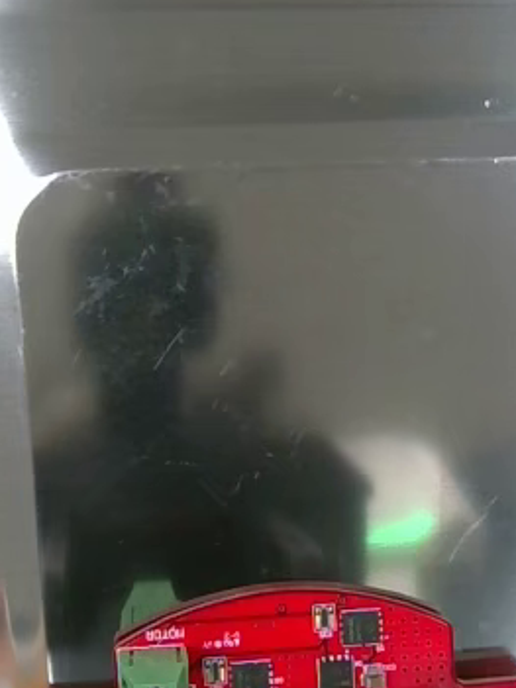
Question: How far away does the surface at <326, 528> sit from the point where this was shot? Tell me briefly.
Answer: Approximately 0.122 meters.

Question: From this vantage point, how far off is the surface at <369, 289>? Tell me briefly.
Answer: I'd estimate 0.119 meters.

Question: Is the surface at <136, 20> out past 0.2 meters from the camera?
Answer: no

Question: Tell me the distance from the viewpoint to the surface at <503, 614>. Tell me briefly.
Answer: Somewhere near 0.128 meters.

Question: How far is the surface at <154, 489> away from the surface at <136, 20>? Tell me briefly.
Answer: Just about 0.069 meters.

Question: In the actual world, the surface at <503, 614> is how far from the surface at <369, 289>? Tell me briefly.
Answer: About 0.059 meters, straight-line.

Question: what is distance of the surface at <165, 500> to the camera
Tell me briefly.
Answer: Around 0.118 meters.

